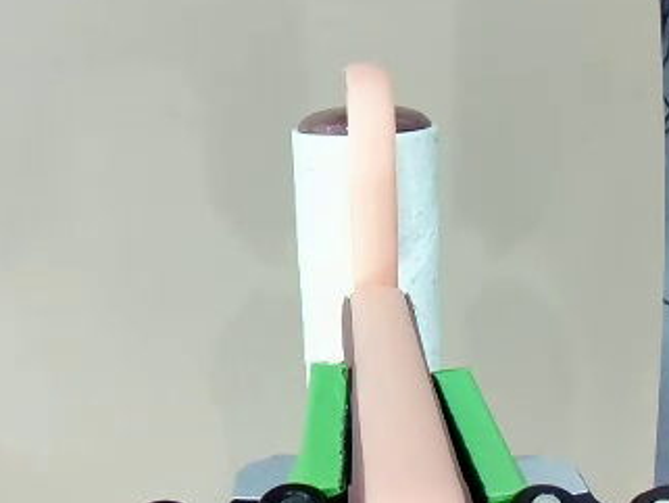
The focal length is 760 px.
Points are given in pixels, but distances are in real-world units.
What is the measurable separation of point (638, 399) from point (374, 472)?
0.292 meters

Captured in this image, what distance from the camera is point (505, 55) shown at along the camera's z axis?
356mm

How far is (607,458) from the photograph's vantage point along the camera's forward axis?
0.373 metres

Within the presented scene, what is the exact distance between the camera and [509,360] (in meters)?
0.377

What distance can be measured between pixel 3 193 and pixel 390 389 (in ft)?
1.180

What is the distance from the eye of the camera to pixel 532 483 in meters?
0.117

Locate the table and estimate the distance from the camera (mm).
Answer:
[63, 80], 407 mm

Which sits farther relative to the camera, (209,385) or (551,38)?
(209,385)

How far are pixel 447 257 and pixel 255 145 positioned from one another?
4.51 inches

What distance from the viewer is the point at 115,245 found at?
16.26 inches

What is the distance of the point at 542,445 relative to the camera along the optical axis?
14.93 inches

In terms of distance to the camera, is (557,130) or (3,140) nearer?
(557,130)

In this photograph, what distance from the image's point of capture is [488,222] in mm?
369

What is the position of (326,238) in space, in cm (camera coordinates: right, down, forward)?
(-0.2, -0.3, 20.0)

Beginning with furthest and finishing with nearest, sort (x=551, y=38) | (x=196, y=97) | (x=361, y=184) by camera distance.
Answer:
(x=196, y=97)
(x=551, y=38)
(x=361, y=184)

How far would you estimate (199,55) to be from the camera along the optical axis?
388 mm

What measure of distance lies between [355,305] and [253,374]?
24.6 centimetres

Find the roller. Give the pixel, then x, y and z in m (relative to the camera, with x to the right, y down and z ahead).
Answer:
(321, 228), at (-0.003, -0.006, 0.200)

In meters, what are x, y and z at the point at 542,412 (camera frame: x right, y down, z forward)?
(0.107, 0.085, 0.377)
